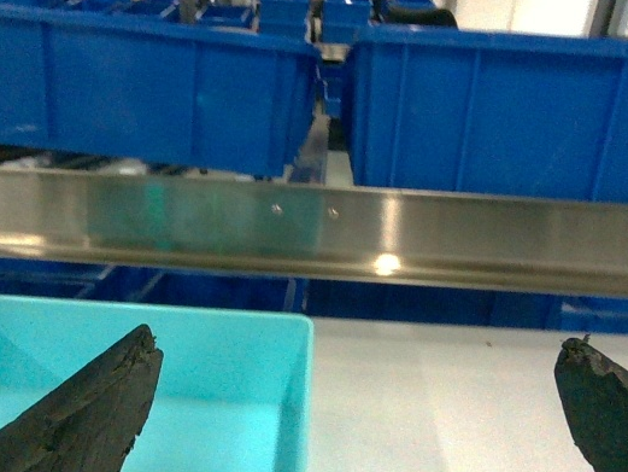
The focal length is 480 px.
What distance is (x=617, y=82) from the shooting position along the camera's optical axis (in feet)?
1.460

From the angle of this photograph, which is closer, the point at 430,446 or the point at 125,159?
the point at 430,446

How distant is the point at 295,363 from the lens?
0.433 meters

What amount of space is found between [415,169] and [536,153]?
0.119 metres

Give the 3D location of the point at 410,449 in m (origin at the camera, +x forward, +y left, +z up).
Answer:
(0.411, -0.082, -0.181)

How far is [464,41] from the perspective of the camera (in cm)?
43.0

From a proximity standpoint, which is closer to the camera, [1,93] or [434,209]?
[434,209]

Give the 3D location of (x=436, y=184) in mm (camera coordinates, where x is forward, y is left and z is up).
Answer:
(500, -126, 53)

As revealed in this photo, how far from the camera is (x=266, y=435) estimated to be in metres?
0.425

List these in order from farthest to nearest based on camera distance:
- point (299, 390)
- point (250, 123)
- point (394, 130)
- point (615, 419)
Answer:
point (250, 123) > point (394, 130) > point (299, 390) > point (615, 419)

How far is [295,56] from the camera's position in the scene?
0.592 meters

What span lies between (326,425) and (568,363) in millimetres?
360

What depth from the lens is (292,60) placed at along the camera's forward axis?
59.3cm

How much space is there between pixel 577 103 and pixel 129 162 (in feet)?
1.803

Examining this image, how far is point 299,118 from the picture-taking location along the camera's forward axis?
65.0 centimetres

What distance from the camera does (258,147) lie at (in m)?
0.638

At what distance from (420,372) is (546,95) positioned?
0.295m

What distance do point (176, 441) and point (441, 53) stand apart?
0.418 m

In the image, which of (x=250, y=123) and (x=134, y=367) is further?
(x=250, y=123)

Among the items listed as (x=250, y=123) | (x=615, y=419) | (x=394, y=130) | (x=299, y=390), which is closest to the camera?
(x=615, y=419)

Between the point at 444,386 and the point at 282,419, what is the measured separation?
16.2cm

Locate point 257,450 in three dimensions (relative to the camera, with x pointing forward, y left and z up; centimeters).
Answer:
(41.0, 4.8, -18.2)

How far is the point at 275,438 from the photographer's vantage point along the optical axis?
16.65 inches
